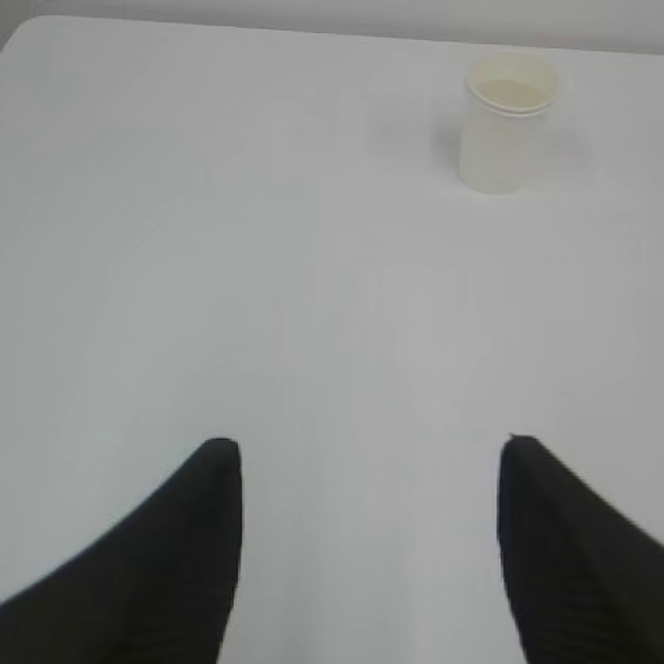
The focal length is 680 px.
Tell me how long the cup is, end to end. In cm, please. 10.3 centimetres
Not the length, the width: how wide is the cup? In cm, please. 5.7 centimetres
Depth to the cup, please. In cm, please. 51.6 centimetres
